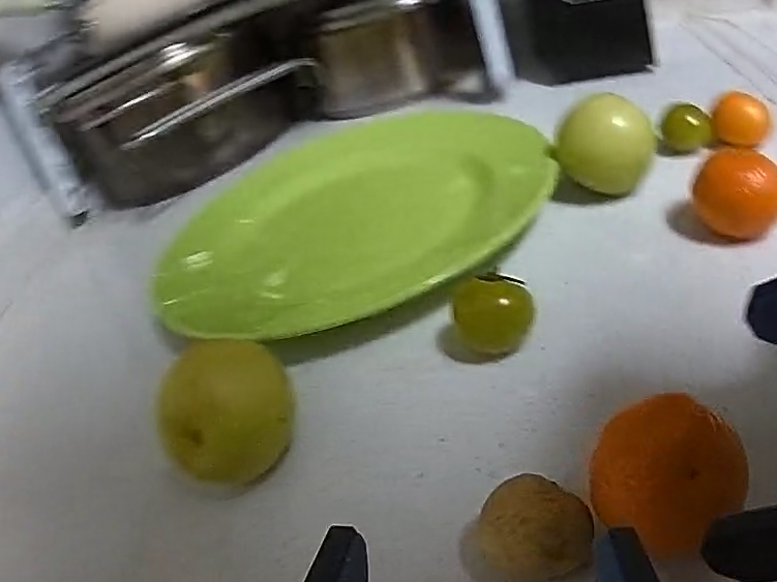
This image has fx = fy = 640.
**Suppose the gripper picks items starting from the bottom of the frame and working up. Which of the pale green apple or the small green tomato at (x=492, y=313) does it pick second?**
The pale green apple.

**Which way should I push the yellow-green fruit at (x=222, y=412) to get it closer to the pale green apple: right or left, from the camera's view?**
Right.

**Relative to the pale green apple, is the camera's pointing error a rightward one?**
No.

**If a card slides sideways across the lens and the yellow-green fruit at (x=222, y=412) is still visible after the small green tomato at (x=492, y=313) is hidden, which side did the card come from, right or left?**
Right.

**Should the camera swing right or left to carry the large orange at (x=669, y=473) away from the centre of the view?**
Left.

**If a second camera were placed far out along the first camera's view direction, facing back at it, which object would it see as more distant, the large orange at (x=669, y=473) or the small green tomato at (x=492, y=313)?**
The large orange.

